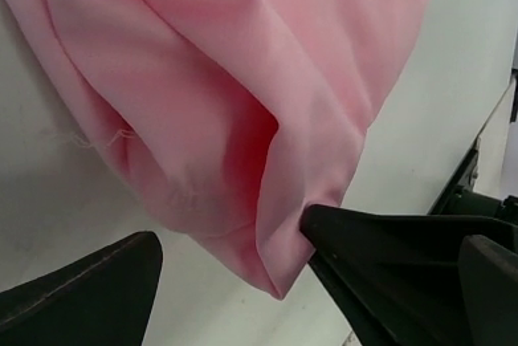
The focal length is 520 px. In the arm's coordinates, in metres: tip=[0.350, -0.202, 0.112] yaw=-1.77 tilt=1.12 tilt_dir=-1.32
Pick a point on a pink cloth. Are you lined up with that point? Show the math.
Pink cloth: pixel (217, 11)
Going straight down, the gripper lands at: (195, 207)
Error right in the picture ~ 0.008 m
Error up in the picture ~ 0.061 m
Picture right, in the arm's axes = (cos(yaw), sin(yaw)) = (cos(-1.77), sin(-1.77)) = (-0.198, -0.980)
Picture up, in the arm's axes = (-sin(yaw), cos(yaw)) = (0.980, -0.198)
Move = error right * picture right + error up * picture up = 0.008 * (-0.198, -0.980) + 0.061 * (0.980, -0.198) = (0.058, -0.020) m
Target = tip + move = (0.350, -0.202) + (0.058, -0.020) = (0.408, -0.222) m
Distance to move = sqrt(0.058**2 + (-0.020)**2) = 0.061 m
Lined up (within 0.02 m)? 0.061 >= 0.02, so no
